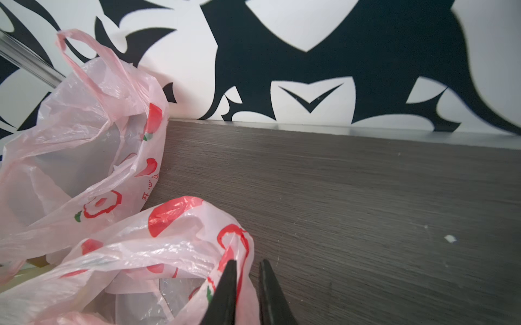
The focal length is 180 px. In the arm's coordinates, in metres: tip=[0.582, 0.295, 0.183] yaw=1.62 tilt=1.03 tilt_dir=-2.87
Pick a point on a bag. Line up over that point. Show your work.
Bag: pixel (71, 157)
Spot straight below the gripper: (299, 273)
Offset right in the picture ≈ -0.337 m
Offset up in the picture ≈ 0.155 m
Picture right, in the arm's axes = (cos(yaw), sin(yaw)) = (cos(1.62), sin(1.62)) = (-0.049, 0.999)
Picture up, in the arm's axes = (-sin(yaw), cos(yaw)) = (-0.999, -0.049)
Move = offset right * picture right + offset up * picture up = -0.337 * (-0.049, 0.999) + 0.155 * (-0.999, -0.049) = (-0.138, -0.344) m
Target = tip + move = (0.582, 0.295) + (-0.138, -0.344) = (0.444, -0.049) m
Length of the move = sqrt((-0.138)^2 + (-0.344)^2) = 0.371 m
Lined up before the move (within 0.02 m)? 0.371 >= 0.02, so no
